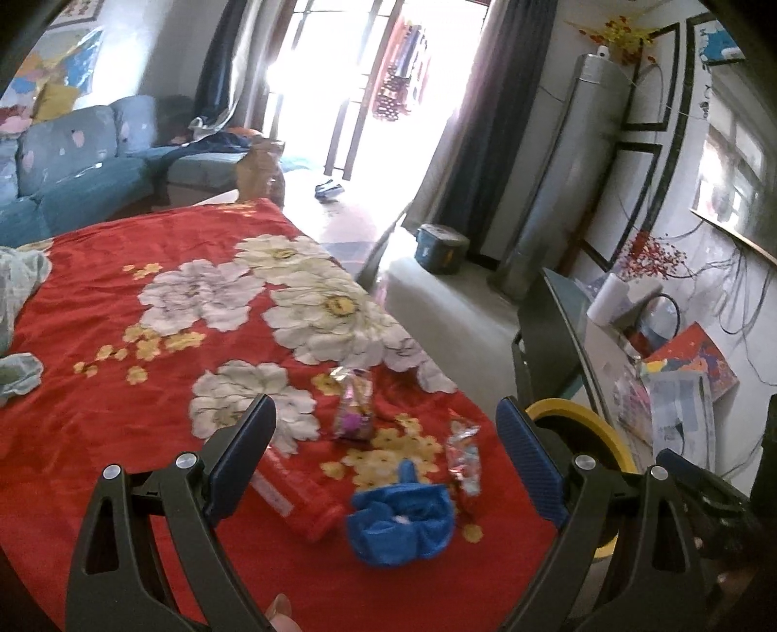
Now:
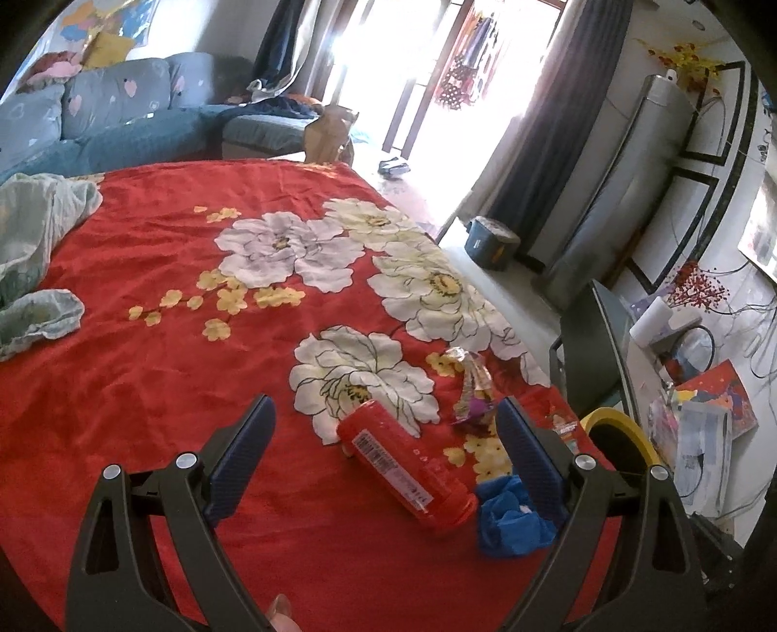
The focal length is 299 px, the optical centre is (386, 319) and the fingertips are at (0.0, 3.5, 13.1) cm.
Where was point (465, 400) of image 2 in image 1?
[340, 417]
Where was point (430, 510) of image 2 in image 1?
[294, 518]
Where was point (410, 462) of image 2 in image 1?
[272, 475]
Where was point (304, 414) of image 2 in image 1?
[198, 438]
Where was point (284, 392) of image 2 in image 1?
[186, 420]
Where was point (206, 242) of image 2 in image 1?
[131, 298]
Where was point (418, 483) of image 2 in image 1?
[280, 493]
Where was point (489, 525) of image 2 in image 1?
[359, 534]
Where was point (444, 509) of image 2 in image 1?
[305, 517]
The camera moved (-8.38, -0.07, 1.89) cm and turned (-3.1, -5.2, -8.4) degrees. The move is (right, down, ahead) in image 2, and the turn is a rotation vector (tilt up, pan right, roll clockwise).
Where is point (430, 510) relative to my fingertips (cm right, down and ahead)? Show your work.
Match in image 1: (294, 518)
Lens distortion: too large to triangulate
Estimated depth ≈ 13.9 cm
Right of the camera ≈ 2.5 cm
Down from the camera ≈ 10.5 cm
From the fingertips = (right, down, depth) - fingertips = (2.5, 10.5, 13.9) - (0.0, 3.5, 13.1) = (2.5, 7.0, 0.8) cm
Is that point where the fingertips would close? no
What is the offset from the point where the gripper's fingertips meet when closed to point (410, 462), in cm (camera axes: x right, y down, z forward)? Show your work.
Match in image 1: (272, 475)
Lens distortion: too large to triangulate
Estimated depth ≈ 15.4 cm
Right of the camera ≈ 1.3 cm
Down from the camera ≈ 8.0 cm
From the fingertips = (right, down, depth) - fingertips = (1.3, 8.0, 15.4) - (0.0, 3.5, 13.1) = (1.3, 4.5, 2.3) cm
Is that point where the fingertips would close? no
